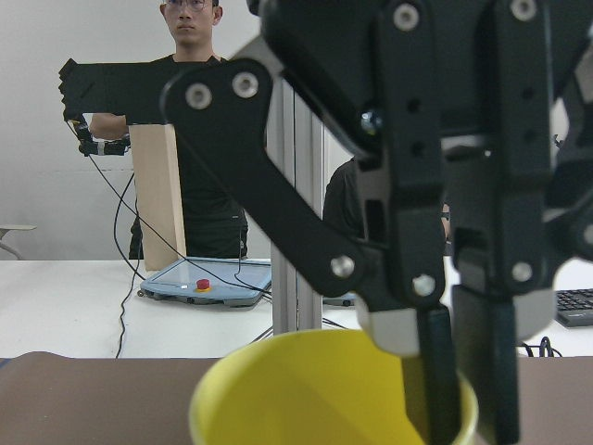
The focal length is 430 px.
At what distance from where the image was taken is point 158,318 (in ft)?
3.027

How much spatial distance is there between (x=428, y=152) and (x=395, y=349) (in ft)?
0.159

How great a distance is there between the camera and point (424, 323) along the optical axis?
10.6cm

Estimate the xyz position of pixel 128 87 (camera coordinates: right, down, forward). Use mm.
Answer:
(-422, -344, 1078)

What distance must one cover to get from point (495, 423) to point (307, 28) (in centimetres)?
11.6

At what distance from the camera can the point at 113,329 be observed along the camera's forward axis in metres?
0.877

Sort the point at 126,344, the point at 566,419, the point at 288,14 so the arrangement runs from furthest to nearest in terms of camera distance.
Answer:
the point at 126,344
the point at 566,419
the point at 288,14

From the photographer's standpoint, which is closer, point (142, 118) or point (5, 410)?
point (5, 410)

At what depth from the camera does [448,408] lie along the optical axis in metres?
0.104

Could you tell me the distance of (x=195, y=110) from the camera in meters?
0.098

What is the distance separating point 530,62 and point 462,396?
81 mm

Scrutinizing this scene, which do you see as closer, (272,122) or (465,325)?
(465,325)

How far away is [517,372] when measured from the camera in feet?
0.391

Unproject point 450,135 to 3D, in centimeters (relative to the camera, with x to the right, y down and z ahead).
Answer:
(3.8, -2.2, 10.8)

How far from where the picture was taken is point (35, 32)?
2.247 meters

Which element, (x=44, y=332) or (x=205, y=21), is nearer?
(x=44, y=332)

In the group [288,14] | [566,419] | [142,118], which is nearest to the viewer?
[288,14]

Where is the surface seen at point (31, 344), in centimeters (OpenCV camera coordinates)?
(-51.2, 23.0, 82.8)

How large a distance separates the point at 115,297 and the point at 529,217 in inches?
41.86

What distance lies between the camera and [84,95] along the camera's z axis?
3.546 feet

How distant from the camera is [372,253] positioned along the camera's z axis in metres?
0.112

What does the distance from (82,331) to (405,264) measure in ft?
3.008

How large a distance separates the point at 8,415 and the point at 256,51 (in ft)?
1.800
